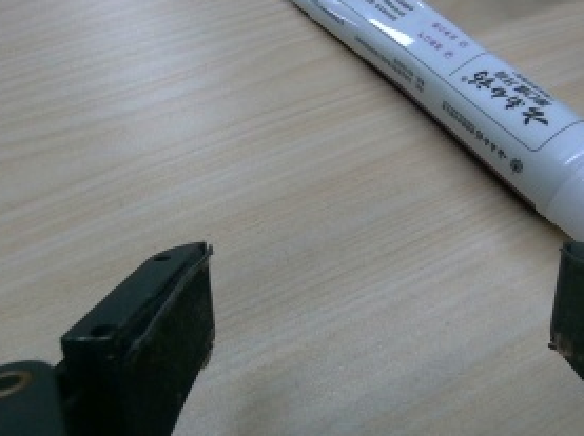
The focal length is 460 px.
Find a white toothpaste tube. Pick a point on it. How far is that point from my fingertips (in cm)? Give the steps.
Where the fingertips would meet: pixel (386, 264), depth: about 11.4 cm
White toothpaste tube: pixel (544, 150), depth: about 13.9 cm
Forward = object depth - fingertip depth = 13.9 - 11.4 = 2.5 cm
Right of the fingertips: about 5.0 cm
Down from the fingertips: about -3.3 cm
Distance = sqrt(forward^2 + right^2 + down^2) = sqrt(2.5^2 + 5.0^2 + (-3.3)^2) = 6.5 cm
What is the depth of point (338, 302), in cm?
13.6
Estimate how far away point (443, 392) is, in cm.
12.1
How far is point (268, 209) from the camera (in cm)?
15.6
